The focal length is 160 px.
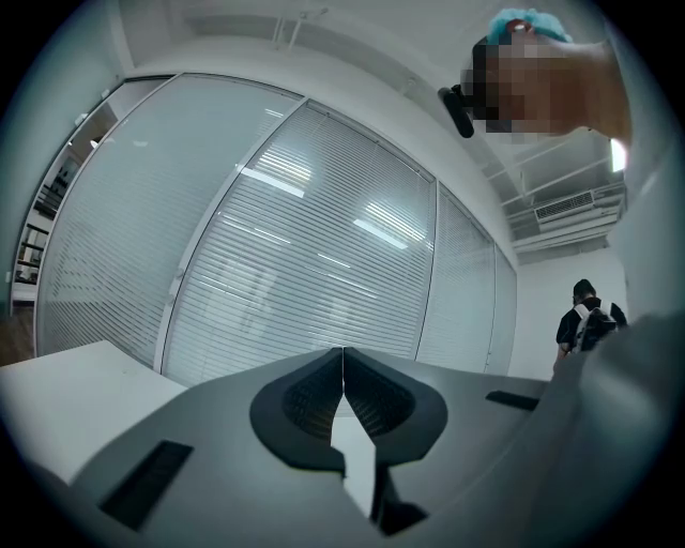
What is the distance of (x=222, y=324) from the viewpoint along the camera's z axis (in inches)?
18.25

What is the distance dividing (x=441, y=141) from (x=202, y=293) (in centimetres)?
228.0

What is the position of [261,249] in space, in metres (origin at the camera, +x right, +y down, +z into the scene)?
(-0.295, -0.087, 0.549)

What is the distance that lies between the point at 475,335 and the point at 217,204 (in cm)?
179.7

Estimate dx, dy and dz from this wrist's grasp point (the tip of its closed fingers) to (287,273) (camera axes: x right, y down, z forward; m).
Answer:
(-0.212, -0.054, 0.465)

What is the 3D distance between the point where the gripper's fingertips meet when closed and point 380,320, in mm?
634

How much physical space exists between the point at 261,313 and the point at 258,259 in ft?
0.63

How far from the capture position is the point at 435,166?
3.589ft

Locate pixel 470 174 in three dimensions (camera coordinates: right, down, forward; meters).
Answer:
(1.494, -1.160, 1.424)

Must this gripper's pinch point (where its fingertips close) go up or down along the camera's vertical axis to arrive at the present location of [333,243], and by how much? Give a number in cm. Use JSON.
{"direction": "up", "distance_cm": 17.9}

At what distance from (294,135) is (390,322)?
1044 millimetres

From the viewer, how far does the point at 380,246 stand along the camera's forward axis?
755 millimetres

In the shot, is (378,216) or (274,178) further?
(378,216)

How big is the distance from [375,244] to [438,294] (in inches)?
20.16

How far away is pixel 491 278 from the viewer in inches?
49.67

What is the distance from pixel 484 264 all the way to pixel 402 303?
3.726ft

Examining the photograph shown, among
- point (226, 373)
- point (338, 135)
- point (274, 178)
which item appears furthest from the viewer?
point (338, 135)

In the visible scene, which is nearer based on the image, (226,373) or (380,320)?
(226,373)

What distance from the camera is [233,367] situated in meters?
0.46

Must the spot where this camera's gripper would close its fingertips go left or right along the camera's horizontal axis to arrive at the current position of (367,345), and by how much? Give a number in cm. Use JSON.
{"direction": "right", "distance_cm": 10.0}

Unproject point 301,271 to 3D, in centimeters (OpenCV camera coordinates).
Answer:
(-15.6, -0.9, 59.6)

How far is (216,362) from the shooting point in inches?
17.10

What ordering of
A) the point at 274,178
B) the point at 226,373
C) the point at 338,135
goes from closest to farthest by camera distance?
the point at 226,373 < the point at 274,178 < the point at 338,135

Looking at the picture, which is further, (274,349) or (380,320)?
(380,320)

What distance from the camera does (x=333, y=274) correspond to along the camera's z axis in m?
0.64

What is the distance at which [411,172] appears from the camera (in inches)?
37.56

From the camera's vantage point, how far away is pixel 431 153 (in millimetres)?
1123
